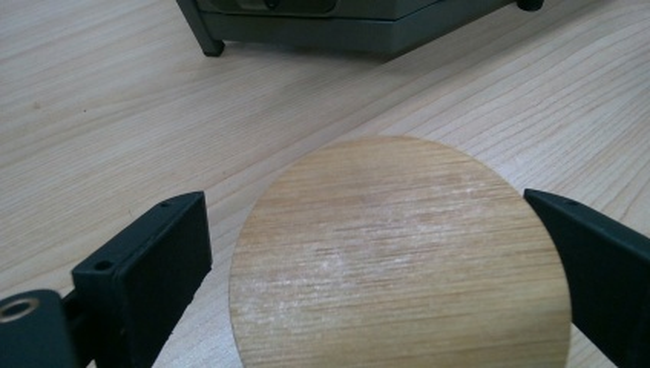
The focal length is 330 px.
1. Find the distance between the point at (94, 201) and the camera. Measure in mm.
185 millimetres
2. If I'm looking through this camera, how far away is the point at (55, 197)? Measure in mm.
189 millimetres
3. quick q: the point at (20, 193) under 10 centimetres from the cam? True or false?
false
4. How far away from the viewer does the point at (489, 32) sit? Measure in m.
0.226 metres
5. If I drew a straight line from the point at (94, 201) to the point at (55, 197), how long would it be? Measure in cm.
2.6 centimetres
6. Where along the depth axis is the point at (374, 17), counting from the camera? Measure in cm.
17.1 centimetres
